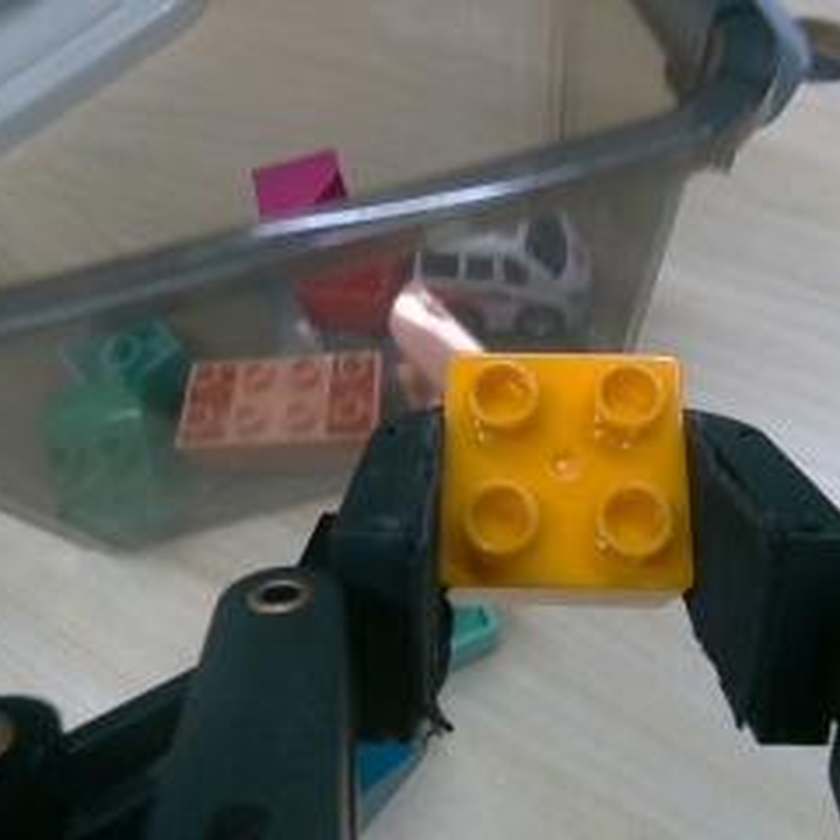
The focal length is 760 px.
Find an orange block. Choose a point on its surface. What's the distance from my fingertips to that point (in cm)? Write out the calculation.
Where the fingertips would meet: at (555, 464), depth ≈ 11.2 cm
Orange block: at (278, 411), depth ≈ 19.2 cm
Ahead = object depth − fingertip depth = 19.2 − 11.2 = 8.0 cm
Right of the fingertips ≈ -6.4 cm
Down from the fingertips ≈ -0.9 cm
Distance = √(ahead² + right² + down²) = √(8.0² + (-6.4)² + (-0.9)²) = 10.3 cm
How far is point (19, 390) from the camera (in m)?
0.156
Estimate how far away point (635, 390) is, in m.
0.102
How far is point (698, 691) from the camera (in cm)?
21.3
